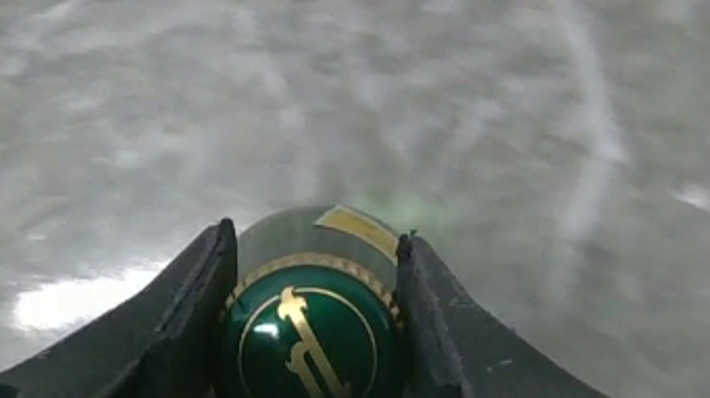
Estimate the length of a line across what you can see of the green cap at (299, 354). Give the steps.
Actual size ≈ 2.1 cm
Opposite edges: (213, 354), (402, 354)
Apparent size = 402 - 213 = 189 px
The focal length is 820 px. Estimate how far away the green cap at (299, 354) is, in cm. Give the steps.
Distance = focal length × actual size / apparent size = 820 × 2.1 / 189 = 9.1 cm
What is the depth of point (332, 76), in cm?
33.1
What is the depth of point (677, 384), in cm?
31.7
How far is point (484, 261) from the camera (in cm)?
32.2
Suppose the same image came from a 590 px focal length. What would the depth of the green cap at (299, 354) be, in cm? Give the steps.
Distance = focal length × actual size / apparent size = 590 × 2.1 / 189 = 6.6 cm
